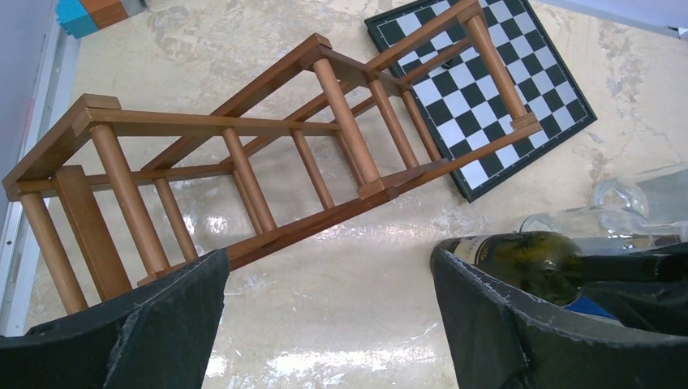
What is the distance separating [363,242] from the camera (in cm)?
48.2

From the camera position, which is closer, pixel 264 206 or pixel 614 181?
pixel 264 206

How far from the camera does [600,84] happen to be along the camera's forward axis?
0.659 metres

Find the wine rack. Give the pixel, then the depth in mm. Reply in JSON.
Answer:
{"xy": [203, 125], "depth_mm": 268}

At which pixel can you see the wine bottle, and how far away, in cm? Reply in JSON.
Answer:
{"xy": [526, 257], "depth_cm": 33.4}

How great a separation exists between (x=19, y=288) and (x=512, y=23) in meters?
0.793

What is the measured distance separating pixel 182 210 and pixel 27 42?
27.8 centimetres

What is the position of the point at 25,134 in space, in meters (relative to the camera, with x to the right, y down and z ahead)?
(-0.393, -0.077, 0.419)

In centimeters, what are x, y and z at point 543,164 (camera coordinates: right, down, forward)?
(33.1, -5.7, 58.9)

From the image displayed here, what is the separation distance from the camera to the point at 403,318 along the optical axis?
47.9 centimetres

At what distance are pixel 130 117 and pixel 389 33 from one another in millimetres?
421

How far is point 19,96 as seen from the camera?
41.6 centimetres

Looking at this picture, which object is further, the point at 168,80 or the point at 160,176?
the point at 168,80

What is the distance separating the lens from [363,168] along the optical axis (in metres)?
0.248

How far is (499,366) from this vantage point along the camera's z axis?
0.085 meters

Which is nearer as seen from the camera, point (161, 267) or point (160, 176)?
point (161, 267)

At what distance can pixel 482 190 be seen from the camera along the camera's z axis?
1.718 feet

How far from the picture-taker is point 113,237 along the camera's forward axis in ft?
1.330

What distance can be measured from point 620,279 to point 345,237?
30.3 cm
